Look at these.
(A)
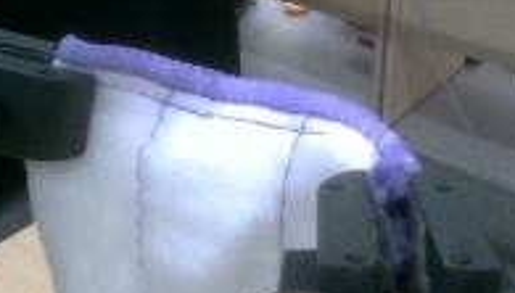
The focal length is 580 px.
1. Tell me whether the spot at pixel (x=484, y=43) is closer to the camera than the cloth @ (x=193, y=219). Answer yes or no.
No
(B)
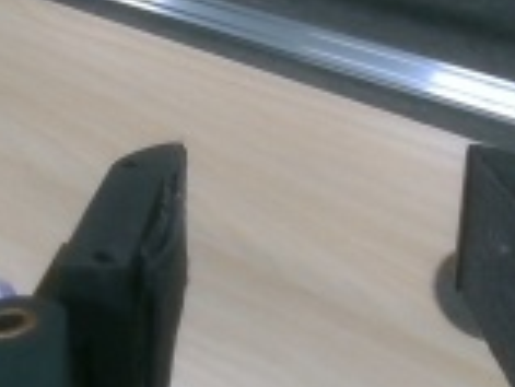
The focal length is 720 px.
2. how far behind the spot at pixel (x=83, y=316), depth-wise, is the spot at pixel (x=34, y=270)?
It's 290 millimeters deeper.
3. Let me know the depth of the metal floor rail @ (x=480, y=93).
Somewhere near 1217 millimeters.
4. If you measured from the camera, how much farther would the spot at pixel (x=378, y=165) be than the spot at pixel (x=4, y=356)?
321 millimeters farther.
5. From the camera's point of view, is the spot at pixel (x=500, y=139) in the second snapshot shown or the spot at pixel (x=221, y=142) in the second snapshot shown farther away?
I'd go with the spot at pixel (x=500, y=139) in the second snapshot shown.
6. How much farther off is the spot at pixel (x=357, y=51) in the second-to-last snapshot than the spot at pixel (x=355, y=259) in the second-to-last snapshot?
Just about 2243 millimeters.
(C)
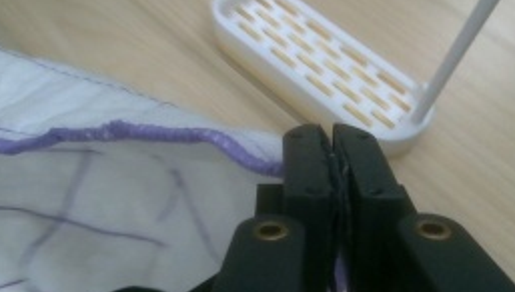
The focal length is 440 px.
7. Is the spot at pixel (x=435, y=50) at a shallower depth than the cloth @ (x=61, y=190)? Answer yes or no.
No
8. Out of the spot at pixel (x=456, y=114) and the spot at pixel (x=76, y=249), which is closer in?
That's the spot at pixel (x=76, y=249).
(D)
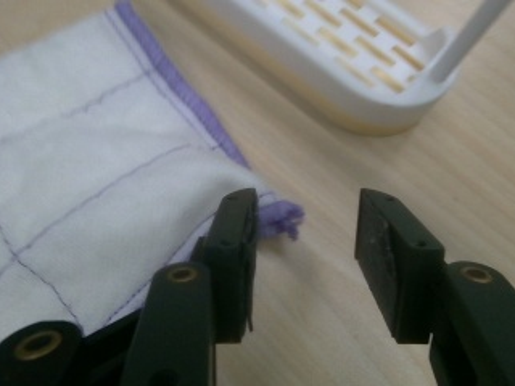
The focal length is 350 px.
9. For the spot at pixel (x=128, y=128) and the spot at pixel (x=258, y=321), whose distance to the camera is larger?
the spot at pixel (x=128, y=128)
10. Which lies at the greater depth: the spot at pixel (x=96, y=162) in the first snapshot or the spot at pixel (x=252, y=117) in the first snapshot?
My answer is the spot at pixel (x=96, y=162) in the first snapshot.
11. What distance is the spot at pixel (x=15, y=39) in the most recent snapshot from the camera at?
I'd say 164 millimeters.
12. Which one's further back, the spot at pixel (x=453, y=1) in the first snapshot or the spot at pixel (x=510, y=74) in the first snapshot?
The farther one is the spot at pixel (x=510, y=74) in the first snapshot.
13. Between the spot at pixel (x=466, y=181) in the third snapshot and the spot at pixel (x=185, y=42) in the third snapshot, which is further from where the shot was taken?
The spot at pixel (x=185, y=42) in the third snapshot lies farther out.
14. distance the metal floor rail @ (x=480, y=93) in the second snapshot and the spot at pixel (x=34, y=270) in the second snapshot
~1012 millimeters
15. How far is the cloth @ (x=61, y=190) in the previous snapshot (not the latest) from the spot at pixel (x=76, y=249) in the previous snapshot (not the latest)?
About 35 millimeters.
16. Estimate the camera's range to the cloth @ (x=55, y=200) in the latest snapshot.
I'd estimate 137 millimeters.
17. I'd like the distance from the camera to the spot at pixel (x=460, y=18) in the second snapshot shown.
Close to 1335 millimeters.
